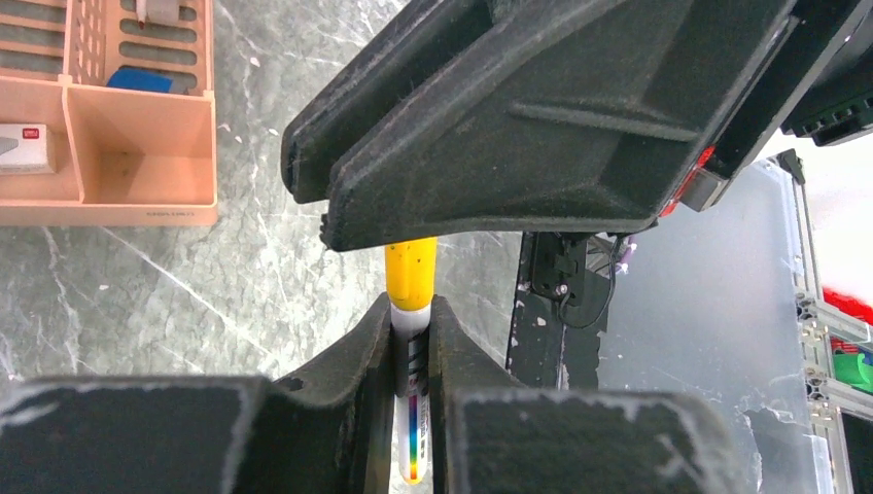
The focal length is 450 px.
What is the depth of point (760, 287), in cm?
65.7
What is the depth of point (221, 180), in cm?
38.2
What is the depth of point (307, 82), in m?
0.442
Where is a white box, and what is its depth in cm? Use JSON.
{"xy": [26, 139], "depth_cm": 29.4}
